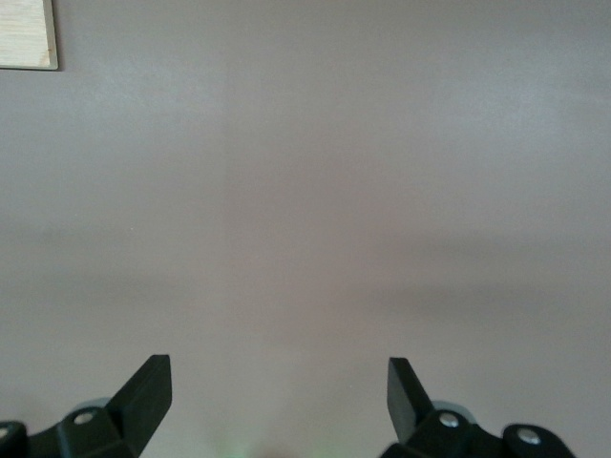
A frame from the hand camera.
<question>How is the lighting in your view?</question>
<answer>Dim and soft, with faint reflections</answer>
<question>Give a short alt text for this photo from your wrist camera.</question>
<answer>Open black gripper above a mostly bare surface</answer>
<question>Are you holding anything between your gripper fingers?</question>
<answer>No, nothing</answer>
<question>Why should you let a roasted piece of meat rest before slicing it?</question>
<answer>Resting helps the meat hold on to its juices when it's cut.</answer>
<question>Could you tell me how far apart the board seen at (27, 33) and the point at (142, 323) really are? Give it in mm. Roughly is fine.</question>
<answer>439 millimeters.</answer>
